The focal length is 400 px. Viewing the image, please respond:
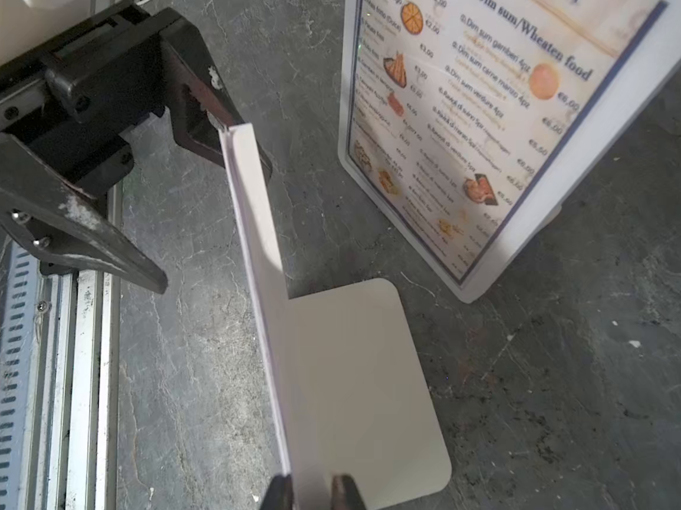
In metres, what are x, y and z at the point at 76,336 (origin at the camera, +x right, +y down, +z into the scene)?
(-0.253, 0.073, 0.362)

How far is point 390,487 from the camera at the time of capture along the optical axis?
27.9cm

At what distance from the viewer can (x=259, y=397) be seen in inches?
12.47

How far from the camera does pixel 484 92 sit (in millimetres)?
197

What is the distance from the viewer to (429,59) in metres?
0.215

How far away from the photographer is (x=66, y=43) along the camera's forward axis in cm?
16.7

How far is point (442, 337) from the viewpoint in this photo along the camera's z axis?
0.305 m

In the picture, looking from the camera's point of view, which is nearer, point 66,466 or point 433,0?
point 433,0

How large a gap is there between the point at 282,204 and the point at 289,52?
0.163 meters

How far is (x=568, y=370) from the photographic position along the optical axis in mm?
283

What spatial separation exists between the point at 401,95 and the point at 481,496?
0.823 feet

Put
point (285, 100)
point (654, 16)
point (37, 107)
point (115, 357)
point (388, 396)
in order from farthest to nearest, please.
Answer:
point (285, 100)
point (115, 357)
point (388, 396)
point (37, 107)
point (654, 16)

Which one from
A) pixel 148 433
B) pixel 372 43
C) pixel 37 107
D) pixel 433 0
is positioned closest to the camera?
pixel 37 107

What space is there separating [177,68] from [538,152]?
6.93 inches

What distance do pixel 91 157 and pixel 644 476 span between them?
373 millimetres

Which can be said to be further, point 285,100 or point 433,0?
point 285,100

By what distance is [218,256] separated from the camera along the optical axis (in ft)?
1.183

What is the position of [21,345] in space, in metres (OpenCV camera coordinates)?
(-0.316, 0.084, 0.369)

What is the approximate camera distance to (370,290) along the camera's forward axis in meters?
0.317

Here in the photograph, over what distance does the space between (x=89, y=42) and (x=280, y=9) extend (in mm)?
315

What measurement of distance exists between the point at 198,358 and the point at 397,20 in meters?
0.280

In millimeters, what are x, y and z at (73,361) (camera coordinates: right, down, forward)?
(-257, 96, 361)

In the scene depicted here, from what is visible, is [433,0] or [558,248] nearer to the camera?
[433,0]
